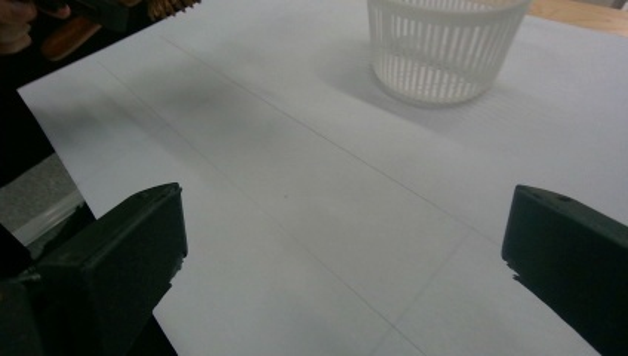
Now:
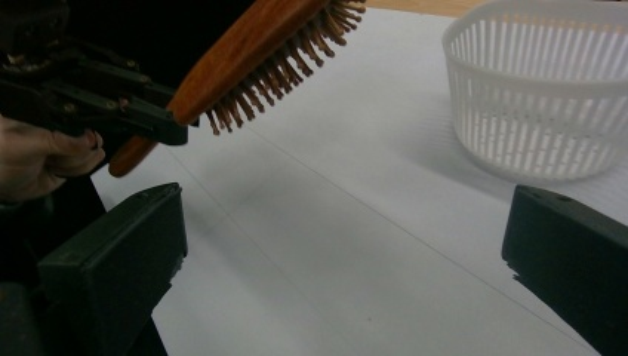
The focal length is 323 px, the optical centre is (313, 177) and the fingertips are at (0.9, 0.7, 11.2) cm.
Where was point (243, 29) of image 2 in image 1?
out of view
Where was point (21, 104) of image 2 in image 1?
out of view
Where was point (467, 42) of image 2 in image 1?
out of view
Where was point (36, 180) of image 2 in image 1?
out of view
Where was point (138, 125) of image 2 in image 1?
[82, 3]
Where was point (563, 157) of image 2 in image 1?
[451, 82]
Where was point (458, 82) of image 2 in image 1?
[377, 16]
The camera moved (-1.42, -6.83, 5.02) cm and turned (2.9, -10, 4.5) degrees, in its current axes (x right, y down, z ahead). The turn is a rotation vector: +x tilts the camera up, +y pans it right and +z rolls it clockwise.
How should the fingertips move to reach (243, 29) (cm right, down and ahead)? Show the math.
Same point in image 1: out of view, so can't triangulate
Depth ~ 17.2 cm
Right of the camera = (x - centre x) * depth / focal length = (243 - 313) * 17.2 / 323 = -3.7 cm
Down from the camera = (y - centre y) * depth / focal length = (29 - 177) * 17.2 / 323 = -7.9 cm
Offset = (right, down, depth) - fingertips = (-3.7, -7.9, 17.2) - (0.9, 0.7, 11.2) = (-4.6, -8.6, 6.0) cm
Between the fingers? no
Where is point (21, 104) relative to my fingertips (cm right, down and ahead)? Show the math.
Same point in image 1: out of view, so can't triangulate
Depth ~ 19.4 cm
Right of the camera ~ -17.7 cm
Down from the camera ~ -4.4 cm
Offset = (right, down, depth) - fingertips = (-17.7, -4.4, 19.4) - (0.9, 0.7, 11.2) = (-18.6, -5.1, 8.2) cm
Between the fingers? no
